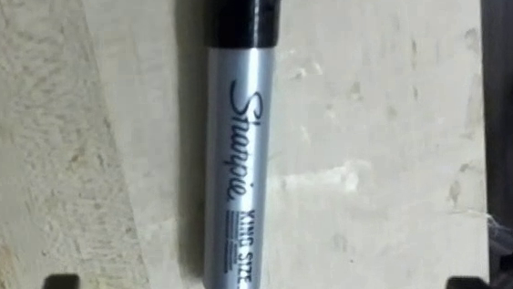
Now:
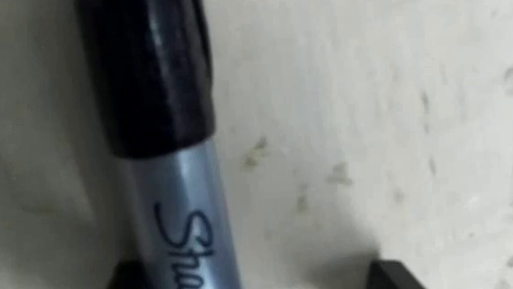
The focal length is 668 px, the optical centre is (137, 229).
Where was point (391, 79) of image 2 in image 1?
[393, 29]
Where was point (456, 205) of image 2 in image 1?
[429, 122]
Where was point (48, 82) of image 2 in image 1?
[175, 5]
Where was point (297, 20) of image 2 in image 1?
out of view
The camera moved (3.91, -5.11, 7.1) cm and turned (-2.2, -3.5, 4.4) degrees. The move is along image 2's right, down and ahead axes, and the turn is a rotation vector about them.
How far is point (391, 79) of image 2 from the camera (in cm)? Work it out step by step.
Match in image 1: (393, 29)
Lens distortion: small
Without the rotation = (393, 29) rotated by (2.2, 3.5, -4.4) degrees = (427, -26)
Disparity in y = -26 - 79 = -105 px
Pixels from centre = -26 - 229 = -255 px
Depth = (focal length * move down - pixels from centre * move ahead) / disparity = (668 * (-5.11) - (-255) * 7.1) / (-105) = (-3413.48 - (-1810.5)) / (-105) = -1602.98 / (-105) = 15.3 cm
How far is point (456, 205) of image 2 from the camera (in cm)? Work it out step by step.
Match in image 1: (429, 122)
Lens distortion: small
Without the rotation = (429, 122) rotated by (2.2, 3.5, -4.4) degrees = (471, 67)
Disparity in y = 67 - 205 = -138 px
Pixels from centre = 67 - 229 = -162 px
Depth = (focal length * move down - pixels from centre * move ahead) / disparity = (668 * (-5.11) - (-162) * 7.1) / (-138) = (-3413.48 - (-1150.2)) / (-138) = -2263.28 / (-138) = 16.4 cm
